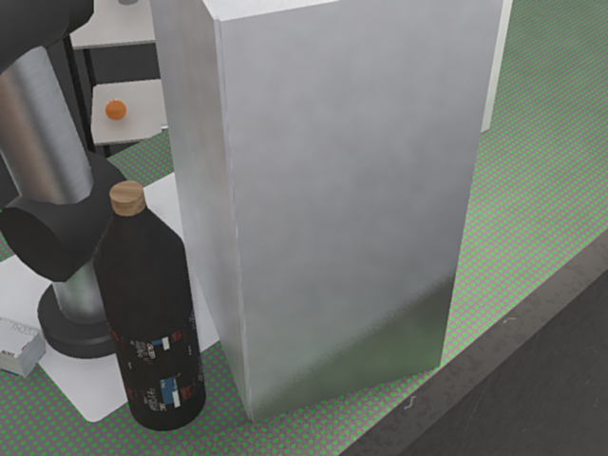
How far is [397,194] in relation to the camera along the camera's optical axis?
2.474 feet

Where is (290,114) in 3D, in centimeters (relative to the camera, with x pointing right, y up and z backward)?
(-1.1, 9.1, -65.2)

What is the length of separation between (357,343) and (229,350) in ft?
0.503

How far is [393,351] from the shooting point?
3.011 feet

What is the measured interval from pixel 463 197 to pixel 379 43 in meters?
0.212

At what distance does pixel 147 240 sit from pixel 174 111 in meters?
0.214

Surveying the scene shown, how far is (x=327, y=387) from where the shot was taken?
0.917m

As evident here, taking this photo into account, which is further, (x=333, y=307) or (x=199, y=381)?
(x=199, y=381)

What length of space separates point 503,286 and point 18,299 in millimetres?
630

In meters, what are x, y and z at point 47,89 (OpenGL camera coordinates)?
(-0.251, 0.135, -0.797)

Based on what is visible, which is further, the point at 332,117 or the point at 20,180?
the point at 20,180

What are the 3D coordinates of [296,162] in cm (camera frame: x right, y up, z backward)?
(-0.6, 5.5, -68.7)

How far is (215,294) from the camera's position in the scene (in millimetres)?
940

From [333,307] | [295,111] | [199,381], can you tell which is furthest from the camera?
[199,381]

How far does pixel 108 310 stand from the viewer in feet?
2.584

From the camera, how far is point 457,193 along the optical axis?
0.782m

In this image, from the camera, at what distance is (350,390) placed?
93.8cm

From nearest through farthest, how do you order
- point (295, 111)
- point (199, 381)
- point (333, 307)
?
point (295, 111)
point (333, 307)
point (199, 381)

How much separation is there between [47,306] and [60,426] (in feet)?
0.516

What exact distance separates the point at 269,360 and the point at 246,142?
0.285 meters

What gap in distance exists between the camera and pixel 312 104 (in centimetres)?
65.3

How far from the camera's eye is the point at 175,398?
870mm
